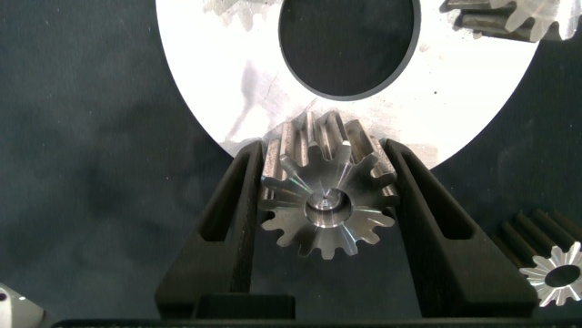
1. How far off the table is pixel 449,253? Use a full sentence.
Measured up from the table, pixel 449,253 is at 6.8 cm.
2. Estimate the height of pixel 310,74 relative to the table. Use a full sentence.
Pixel 310,74 is 0.0 cm above the table.
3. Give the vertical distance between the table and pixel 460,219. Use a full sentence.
Measured up from the table, pixel 460,219 is at 5.6 cm.
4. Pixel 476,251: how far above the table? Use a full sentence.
Measured up from the table, pixel 476,251 is at 6.8 cm.
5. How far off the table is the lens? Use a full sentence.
The lens's height over the table is 12.3 cm.
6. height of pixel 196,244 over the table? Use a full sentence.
Relative to the table, the height of pixel 196,244 is 6.7 cm.
